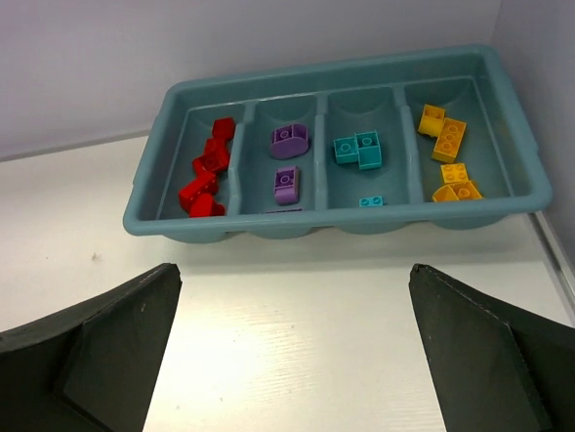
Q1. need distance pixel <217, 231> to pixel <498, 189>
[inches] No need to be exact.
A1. around 14 in

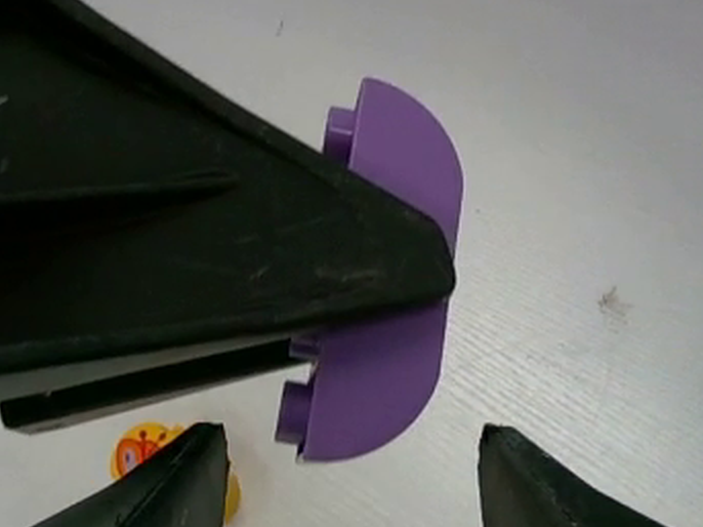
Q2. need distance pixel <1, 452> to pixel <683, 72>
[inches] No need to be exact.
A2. around 17 in

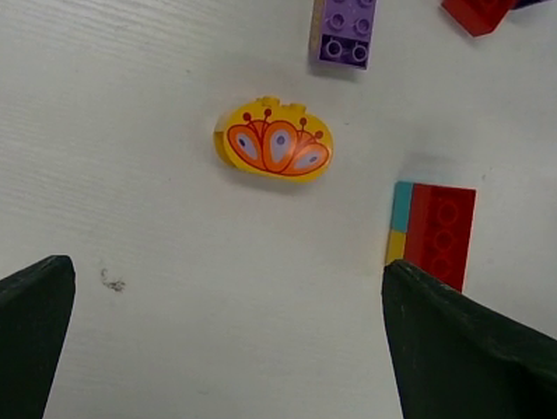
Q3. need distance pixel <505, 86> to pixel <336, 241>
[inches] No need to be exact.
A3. around 6 in

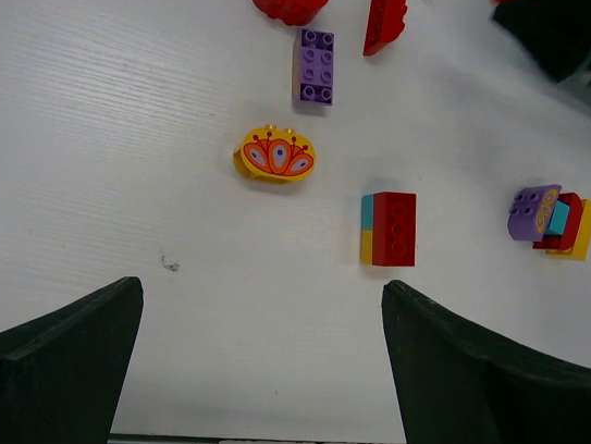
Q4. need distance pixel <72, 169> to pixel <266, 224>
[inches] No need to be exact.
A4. around 6 in

